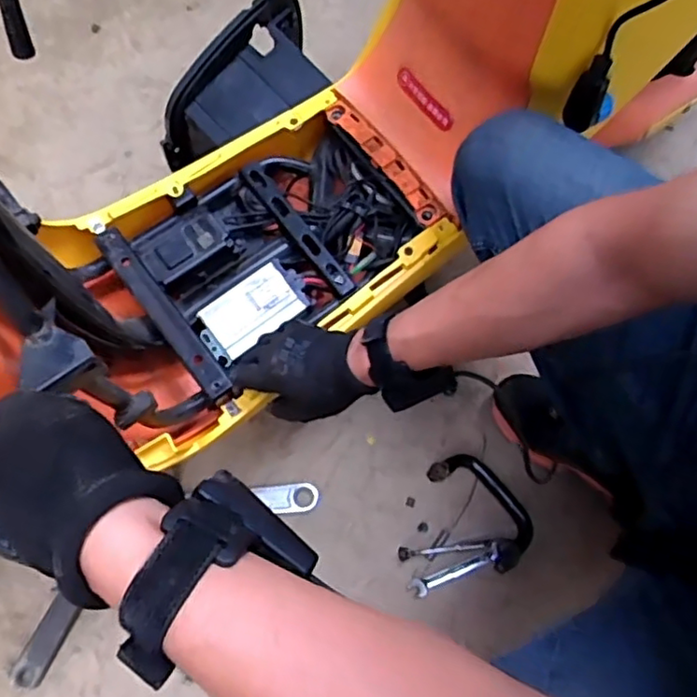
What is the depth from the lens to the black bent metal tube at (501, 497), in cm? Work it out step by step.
Edges: (436, 462), (514, 566)
Actual span parallel to the image plane: about 16.4 cm
Span in pixels = sqrt((514 - 436)^2 + (566 - 462)^2) = 130 px
Focal length: about 620 px
Depth = focal length * actual span / span in pixels = 620 * 16.4 / 130 = 78.2 cm
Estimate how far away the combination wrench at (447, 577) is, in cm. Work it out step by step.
Edges: (413, 591), (493, 551)
Actual span parallel to the image plane: about 10.9 cm
Span in pixels = sqrt((493 - 413)^2 + (591 - 551)^2) = 89 px
Depth = focal length * actual span / span in pixels = 620 * 10.9 / 89 = 75.9 cm
